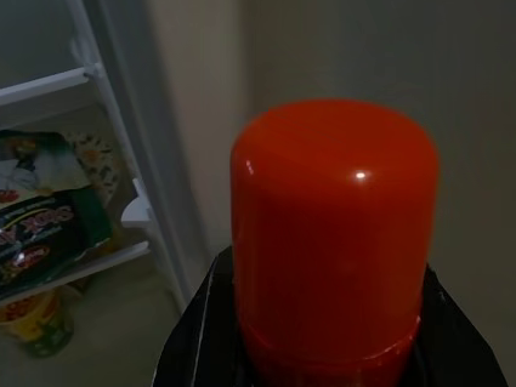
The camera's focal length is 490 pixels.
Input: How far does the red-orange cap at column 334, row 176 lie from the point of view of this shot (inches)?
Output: Approximately 2.2 inches
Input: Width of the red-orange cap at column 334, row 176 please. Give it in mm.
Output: Approximately 25 millimeters
